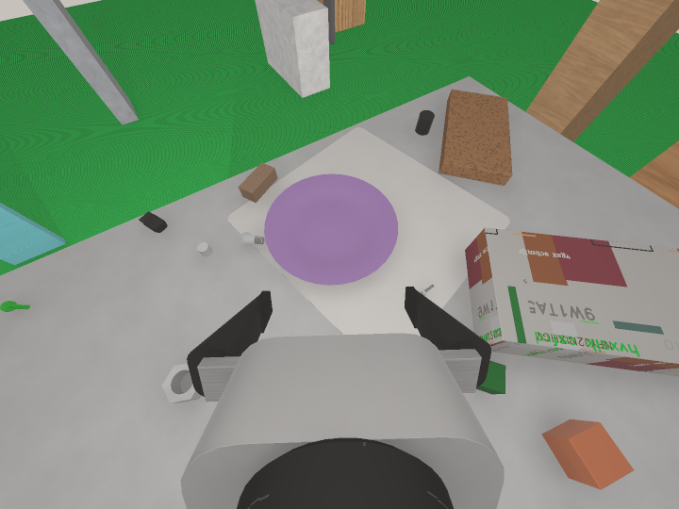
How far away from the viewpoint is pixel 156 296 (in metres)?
0.362

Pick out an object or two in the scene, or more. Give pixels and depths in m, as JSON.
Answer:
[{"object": "box", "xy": [257, 182], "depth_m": 0.427}, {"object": "bulb", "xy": [251, 238], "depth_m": 0.387}, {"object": "nut", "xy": [175, 384], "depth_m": 0.302}, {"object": "cap", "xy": [205, 249], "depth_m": 0.381}, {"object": "cube", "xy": [494, 379], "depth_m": 0.288}, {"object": "plate", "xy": [331, 229], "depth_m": 0.410}]

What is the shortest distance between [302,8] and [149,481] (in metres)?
2.318

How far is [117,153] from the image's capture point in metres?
1.768

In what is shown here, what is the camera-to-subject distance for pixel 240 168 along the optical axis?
5.606 ft

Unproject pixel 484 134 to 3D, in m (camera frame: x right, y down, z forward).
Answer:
(0.270, -0.224, 0.488)

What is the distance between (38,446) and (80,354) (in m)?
0.093

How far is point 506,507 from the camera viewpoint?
260mm

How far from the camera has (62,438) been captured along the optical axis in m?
0.285

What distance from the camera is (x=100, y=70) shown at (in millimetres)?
1629

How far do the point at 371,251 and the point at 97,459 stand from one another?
391 millimetres

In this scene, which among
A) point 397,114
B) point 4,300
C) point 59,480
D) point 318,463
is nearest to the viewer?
point 318,463

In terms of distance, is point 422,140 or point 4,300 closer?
point 4,300

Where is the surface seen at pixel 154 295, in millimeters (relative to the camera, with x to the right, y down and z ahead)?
(-257, 57, 362)

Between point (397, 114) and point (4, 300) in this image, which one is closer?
point (4, 300)

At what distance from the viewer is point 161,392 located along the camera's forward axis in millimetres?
306

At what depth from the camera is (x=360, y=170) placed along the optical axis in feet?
1.565

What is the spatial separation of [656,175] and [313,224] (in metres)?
1.445
